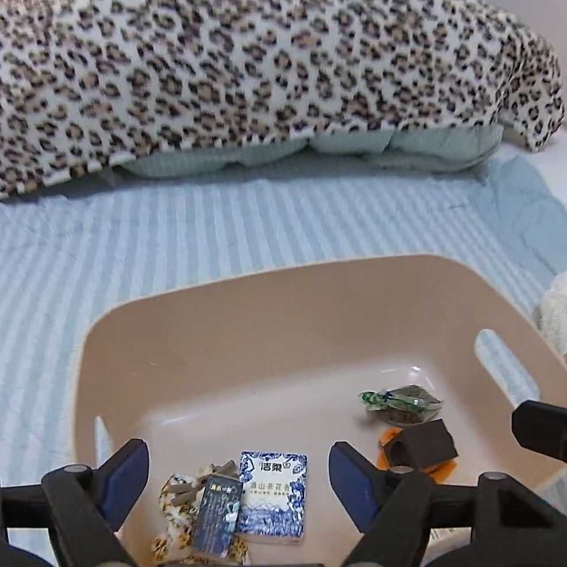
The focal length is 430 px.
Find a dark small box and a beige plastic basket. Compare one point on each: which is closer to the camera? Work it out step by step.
Dark small box: pixel (215, 516), depth ≈ 24.8 cm
Beige plastic basket: pixel (240, 292), depth ≈ 28.8 cm
Depths: 24.8 < 28.8
Closer to the camera: dark small box
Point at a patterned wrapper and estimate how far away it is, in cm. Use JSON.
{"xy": [177, 516], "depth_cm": 25.8}
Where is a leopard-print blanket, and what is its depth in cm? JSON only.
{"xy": [154, 85], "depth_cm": 46.7}
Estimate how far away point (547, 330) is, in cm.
37.7
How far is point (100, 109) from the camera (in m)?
0.479
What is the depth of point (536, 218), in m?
0.537
